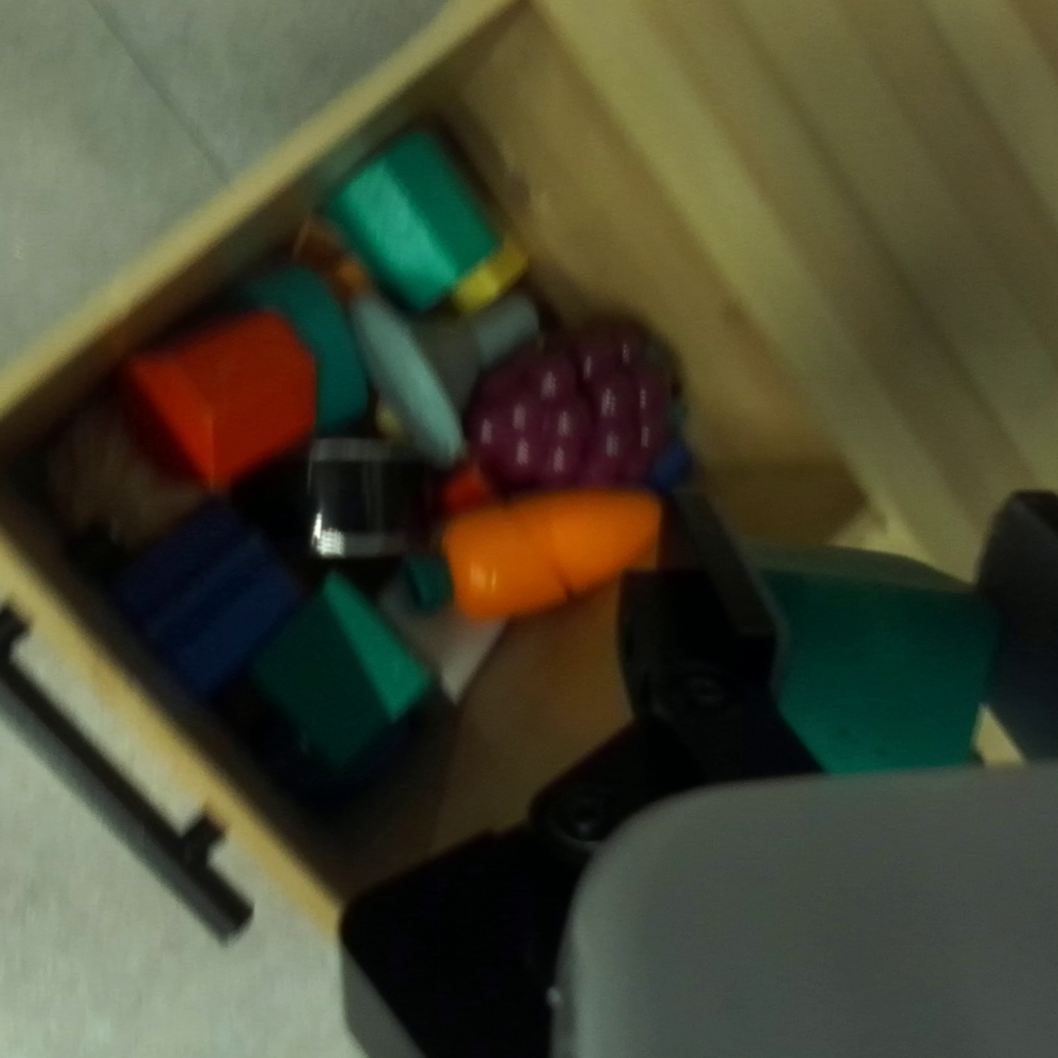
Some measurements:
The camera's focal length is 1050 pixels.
- What width must the gripper clear to close on the green wedge? A rough figure will do.
- 4 centimetres
- How wide is the black cylinder where the fingers would close on it? A rough figure will do.
- 4 centimetres
- Which is closest to the camera between the black handle and the orange carrot?
- The black handle
- I'd like to know the distance between the orange carrot near (x=557, y=549) and the green block near (x=879, y=665). A rough figure will do.
- 17 centimetres
- Tell me the distance from the viewpoint to the red block near (x=223, y=398). A rough figure will do.
- 27 centimetres
- how far apart the blue block near (x=208, y=600) and the red block near (x=223, y=398)
A rough figure will do.
- 6 centimetres
- What depth does the camera see the green block near (x=879, y=665) at? A rough figure will do.
- 15 centimetres
